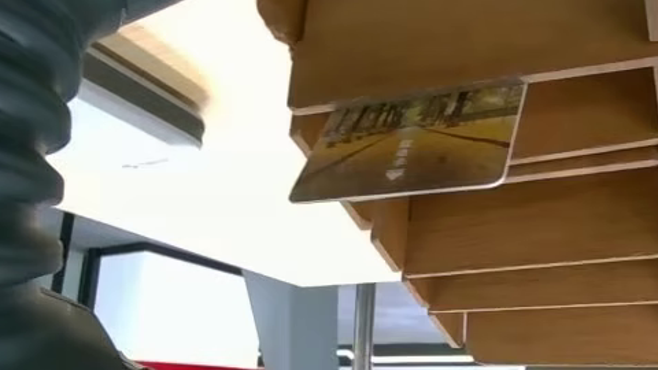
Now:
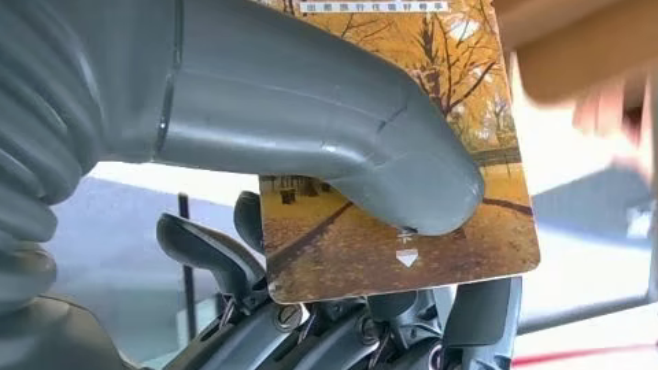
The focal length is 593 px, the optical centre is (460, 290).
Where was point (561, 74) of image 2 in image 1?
[452, 319]
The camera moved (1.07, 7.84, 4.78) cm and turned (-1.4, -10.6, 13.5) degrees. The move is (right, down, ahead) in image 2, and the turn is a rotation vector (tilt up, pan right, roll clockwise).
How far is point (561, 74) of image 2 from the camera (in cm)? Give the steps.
Match in image 1: (452, 319)
Lens distortion: small
Without the rotation = (452, 319) rotated by (1.4, 10.6, -13.5) degrees = (567, 293)
Disparity in y = 293 - 74 = 219 px
Pixels from centre = 293 - 290 = 3 px
Depth = (focal length · move down - pixels from centre · move ahead) / disparity = (593 · 7.84 - 3 · 4.78) / 219 = (4649.12 - 14.34) / 219 = 4634.78 / 219 = 21.2 cm
